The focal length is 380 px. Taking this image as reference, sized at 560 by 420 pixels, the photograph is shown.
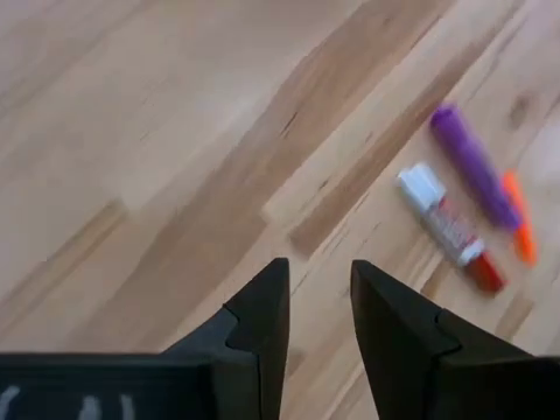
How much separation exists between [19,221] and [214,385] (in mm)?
162

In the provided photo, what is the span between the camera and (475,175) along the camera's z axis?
0.273 m

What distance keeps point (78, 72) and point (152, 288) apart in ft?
0.337

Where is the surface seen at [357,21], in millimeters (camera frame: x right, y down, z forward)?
(48, -115, 230)

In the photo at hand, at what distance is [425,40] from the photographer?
0.840ft

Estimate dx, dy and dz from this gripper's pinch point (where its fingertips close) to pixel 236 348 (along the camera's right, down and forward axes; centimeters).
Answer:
(-2.0, 0.1, -5.0)

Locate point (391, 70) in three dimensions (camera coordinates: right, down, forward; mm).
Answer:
(73, -91, 244)

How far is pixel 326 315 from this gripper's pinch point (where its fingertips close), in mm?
132

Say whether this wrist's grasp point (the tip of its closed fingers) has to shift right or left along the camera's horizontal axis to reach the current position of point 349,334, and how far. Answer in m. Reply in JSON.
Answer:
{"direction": "right", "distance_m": 0.031}

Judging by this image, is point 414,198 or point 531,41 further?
point 531,41

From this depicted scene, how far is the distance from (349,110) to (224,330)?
19.3 centimetres

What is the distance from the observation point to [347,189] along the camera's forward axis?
23.4 cm

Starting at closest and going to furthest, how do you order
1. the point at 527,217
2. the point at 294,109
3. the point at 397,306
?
the point at 397,306
the point at 294,109
the point at 527,217

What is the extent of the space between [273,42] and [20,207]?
0.478 feet

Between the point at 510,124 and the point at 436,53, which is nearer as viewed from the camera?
the point at 436,53

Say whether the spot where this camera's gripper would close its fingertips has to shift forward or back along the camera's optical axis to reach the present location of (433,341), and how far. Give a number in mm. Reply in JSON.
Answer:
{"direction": "back", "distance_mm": 47}

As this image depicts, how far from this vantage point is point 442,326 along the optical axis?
0.218ft

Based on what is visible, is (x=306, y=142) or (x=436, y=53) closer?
(x=306, y=142)

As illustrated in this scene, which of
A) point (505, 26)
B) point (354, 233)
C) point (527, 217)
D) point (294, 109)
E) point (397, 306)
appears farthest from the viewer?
point (527, 217)

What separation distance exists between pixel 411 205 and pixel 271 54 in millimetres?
137

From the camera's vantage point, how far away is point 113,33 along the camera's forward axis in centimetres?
17.2

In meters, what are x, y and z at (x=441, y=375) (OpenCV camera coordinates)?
(0.025, 0.025, 0.057)

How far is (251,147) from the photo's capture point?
0.669 ft

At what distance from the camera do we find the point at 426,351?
61 millimetres

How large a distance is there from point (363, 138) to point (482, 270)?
14.8 centimetres

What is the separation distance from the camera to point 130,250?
0.180 meters

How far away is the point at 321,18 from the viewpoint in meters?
0.219
